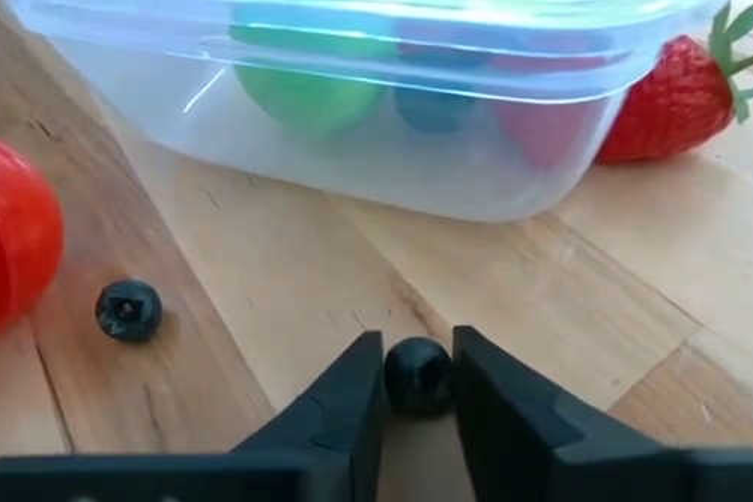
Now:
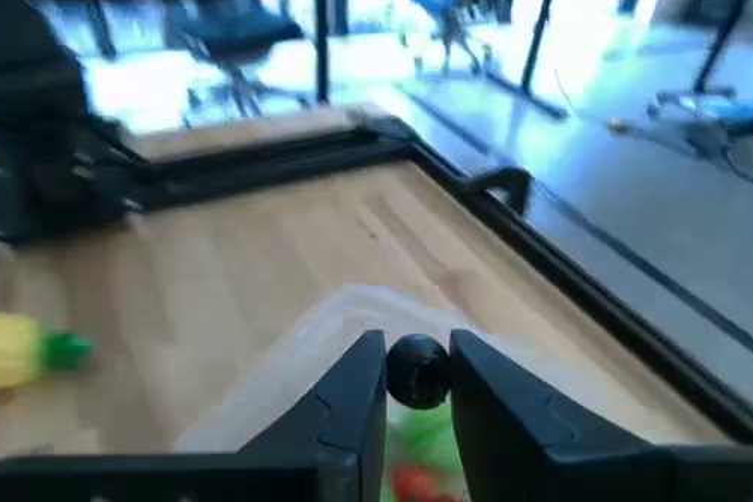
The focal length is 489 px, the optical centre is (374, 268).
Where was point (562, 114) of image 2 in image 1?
out of view
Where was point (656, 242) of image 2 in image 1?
out of view
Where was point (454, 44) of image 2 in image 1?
out of view
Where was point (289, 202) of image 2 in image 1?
out of view
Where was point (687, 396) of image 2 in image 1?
out of view
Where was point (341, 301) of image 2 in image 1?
out of view
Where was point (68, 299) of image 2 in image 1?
out of view
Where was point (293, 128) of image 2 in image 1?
out of view
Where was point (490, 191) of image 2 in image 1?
out of view
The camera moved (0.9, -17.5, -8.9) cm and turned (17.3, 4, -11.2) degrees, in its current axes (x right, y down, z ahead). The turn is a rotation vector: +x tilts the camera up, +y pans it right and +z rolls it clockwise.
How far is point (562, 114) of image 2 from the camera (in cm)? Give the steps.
Same point in image 1: out of view, so can't triangulate
Depth by eye ≈ 302.3 cm
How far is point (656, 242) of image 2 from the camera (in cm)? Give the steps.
Same point in image 1: out of view, so can't triangulate
Depth by eye ≈ 202.3 cm
